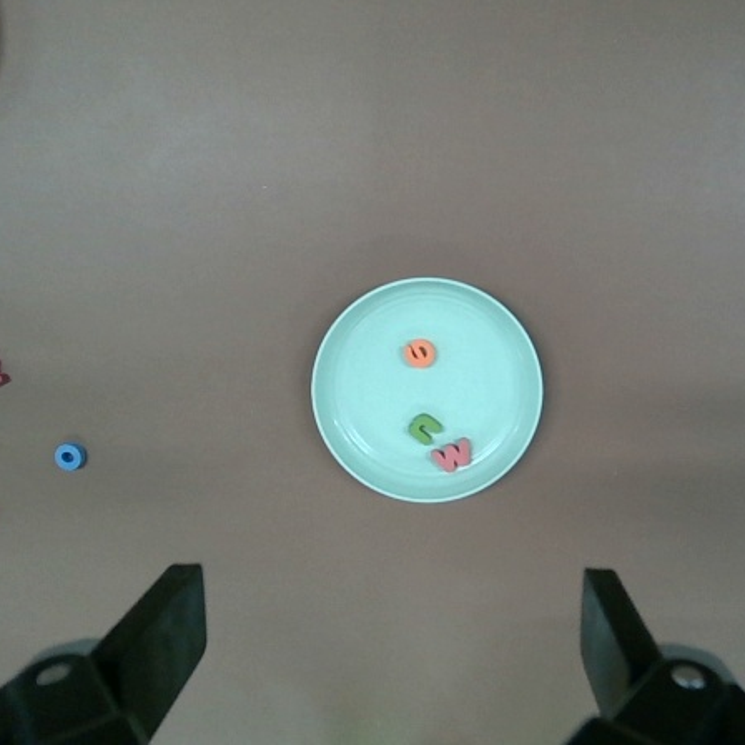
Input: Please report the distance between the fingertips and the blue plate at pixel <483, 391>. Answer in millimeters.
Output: That's about 410 mm.
